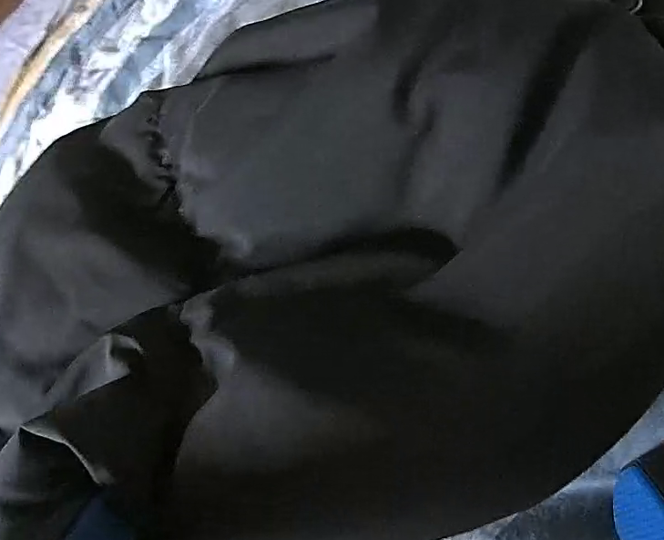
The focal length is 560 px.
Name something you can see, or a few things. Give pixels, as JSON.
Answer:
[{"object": "sleeve", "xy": [412, 227]}]

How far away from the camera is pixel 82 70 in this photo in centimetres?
49.9

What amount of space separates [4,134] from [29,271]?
2.759 ft

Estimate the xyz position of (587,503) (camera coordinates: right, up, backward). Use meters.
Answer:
(0.041, -0.038, -0.079)

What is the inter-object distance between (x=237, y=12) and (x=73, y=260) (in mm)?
182

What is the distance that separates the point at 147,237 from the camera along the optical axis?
4.72 inches

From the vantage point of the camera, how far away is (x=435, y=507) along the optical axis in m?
0.07

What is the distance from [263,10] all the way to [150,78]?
0.10 m

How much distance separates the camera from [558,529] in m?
0.08

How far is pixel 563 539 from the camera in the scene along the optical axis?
7.7cm

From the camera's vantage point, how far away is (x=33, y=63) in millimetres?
1000

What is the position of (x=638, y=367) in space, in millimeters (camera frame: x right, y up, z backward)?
(45, -14, -73)

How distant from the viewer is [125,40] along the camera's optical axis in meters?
0.43

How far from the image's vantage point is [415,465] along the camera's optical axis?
7.5 centimetres
